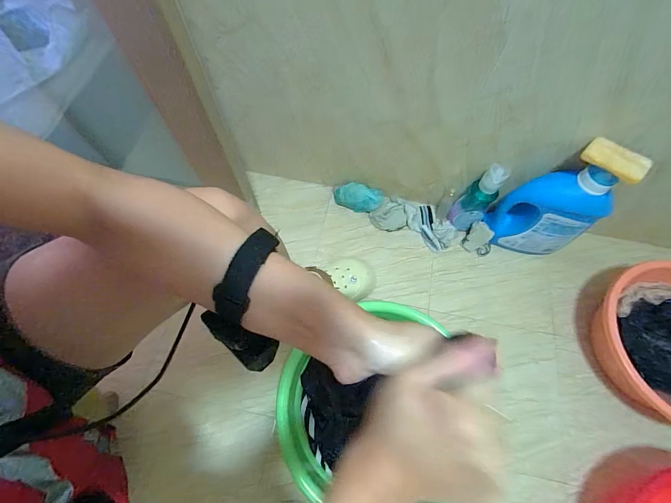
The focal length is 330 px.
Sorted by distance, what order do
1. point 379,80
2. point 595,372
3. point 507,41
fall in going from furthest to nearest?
point 595,372, point 379,80, point 507,41

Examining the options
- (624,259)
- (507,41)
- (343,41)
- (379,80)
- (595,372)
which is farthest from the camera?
(624,259)

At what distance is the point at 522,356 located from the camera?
2.379ft

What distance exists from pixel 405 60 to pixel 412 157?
0.230 meters

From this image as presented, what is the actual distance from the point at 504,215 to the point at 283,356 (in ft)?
1.951

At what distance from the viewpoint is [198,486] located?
0.634 meters

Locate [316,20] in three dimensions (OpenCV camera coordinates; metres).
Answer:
(-0.032, -0.377, 0.532)

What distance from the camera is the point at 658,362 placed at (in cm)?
63.6

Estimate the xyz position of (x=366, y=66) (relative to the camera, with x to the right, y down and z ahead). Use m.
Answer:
(0.056, -0.338, 0.595)

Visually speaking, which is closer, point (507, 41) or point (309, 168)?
point (507, 41)

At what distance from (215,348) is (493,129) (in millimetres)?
736

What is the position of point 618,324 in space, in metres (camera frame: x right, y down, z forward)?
(0.594, 0.153, 0.683)

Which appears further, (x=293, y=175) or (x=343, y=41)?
(x=293, y=175)

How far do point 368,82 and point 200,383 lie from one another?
2.343 feet

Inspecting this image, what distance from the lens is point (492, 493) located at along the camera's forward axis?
0.180 metres

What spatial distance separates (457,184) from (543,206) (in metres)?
0.187

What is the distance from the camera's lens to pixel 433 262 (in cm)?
81.0

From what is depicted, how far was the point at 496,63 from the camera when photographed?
532 millimetres

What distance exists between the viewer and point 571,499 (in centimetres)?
62.1

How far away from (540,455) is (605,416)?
16.5cm

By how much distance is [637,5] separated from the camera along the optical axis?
421 mm

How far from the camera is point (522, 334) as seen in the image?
74.8 cm

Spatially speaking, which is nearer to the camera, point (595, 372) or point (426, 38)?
point (426, 38)
